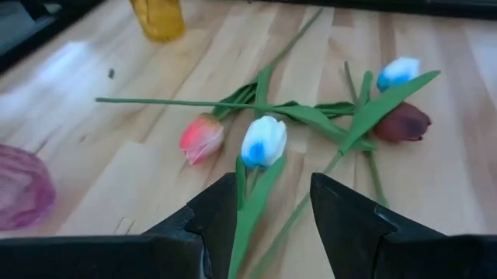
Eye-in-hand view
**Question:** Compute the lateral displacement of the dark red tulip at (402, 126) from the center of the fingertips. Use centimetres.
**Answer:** right by 11.8 cm

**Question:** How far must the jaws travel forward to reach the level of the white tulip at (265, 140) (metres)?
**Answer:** 0.096 m

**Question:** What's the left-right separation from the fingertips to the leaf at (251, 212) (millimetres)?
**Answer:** left by 10 mm

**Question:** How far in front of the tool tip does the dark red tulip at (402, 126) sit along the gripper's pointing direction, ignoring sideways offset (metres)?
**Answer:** 0.107 m

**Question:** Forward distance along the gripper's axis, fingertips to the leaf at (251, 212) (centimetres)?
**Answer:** 5.7 cm

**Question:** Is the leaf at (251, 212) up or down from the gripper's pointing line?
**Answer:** down

